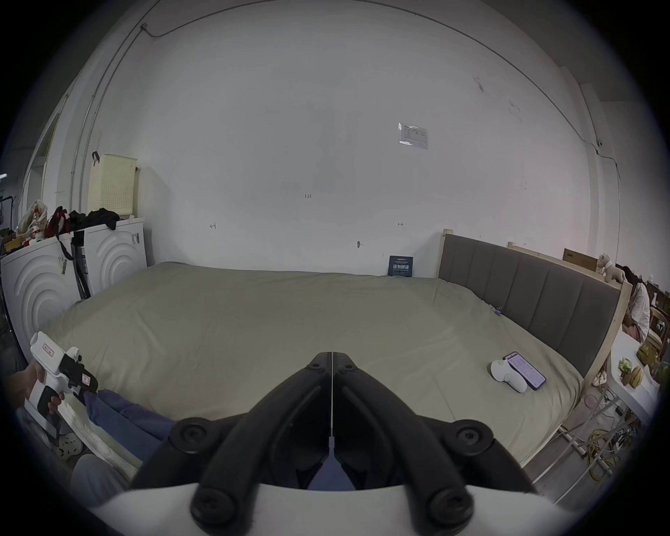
The distance between the lens and the point at <211, 266> is 1209 mm.
In camera coordinates, the point at <359, 273> has a depth of 1303 mm.
As the crow flies, the point at <386, 292> to the point at <279, 217> is 767 mm.
Given the point at <386, 292> and the point at <279, 217>, the farther one from the lens is the point at <279, 217>.
The point at <211, 266> lies at a distance from the point at <188, 143> of about 929 mm.
distance from the point at <274, 145> to the point at <281, 165> is roughly 149 mm
